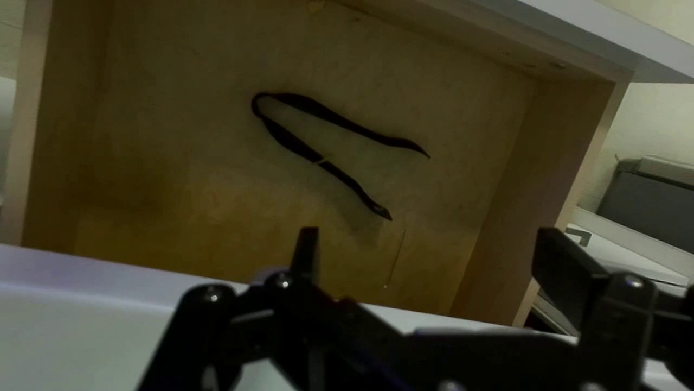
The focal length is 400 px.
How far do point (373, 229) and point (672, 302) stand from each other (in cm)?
28.9

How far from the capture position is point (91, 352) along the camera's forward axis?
20.5cm

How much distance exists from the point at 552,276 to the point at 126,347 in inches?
8.15

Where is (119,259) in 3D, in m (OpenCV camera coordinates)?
(-0.199, 0.054, 0.344)

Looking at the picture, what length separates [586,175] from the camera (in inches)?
12.67

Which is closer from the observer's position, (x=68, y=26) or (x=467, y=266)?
(x=68, y=26)

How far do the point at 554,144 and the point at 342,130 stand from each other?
188 mm

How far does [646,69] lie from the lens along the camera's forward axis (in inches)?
11.41

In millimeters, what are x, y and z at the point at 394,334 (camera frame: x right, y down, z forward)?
(10, 30, 86)

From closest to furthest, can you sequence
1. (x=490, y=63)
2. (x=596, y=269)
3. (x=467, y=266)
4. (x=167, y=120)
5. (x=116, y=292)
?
(x=596, y=269), (x=116, y=292), (x=167, y=120), (x=490, y=63), (x=467, y=266)

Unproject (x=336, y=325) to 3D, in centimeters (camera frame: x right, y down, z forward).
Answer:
(-0.3, 2.9, 8.9)

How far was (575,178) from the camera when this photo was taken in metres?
0.322

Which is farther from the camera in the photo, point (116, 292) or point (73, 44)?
point (73, 44)

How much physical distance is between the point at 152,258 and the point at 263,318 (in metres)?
0.280

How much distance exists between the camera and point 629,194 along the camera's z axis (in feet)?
3.995

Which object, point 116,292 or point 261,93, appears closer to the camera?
point 116,292

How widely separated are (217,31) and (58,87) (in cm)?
11.8

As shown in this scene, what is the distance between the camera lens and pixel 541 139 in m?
0.370

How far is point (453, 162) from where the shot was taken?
395 millimetres

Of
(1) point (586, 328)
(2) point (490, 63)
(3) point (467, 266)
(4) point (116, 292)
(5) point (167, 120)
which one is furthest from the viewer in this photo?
(3) point (467, 266)

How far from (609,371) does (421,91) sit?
12.63 inches

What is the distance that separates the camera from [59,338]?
0.657 feet

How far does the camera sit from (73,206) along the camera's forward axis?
308mm
